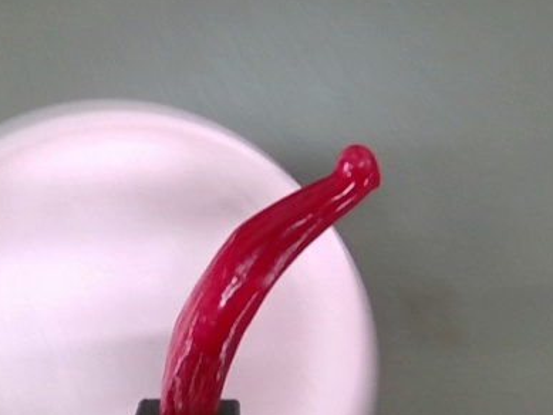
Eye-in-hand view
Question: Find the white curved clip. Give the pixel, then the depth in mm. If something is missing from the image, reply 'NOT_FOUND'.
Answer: NOT_FOUND

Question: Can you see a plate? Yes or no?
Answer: yes

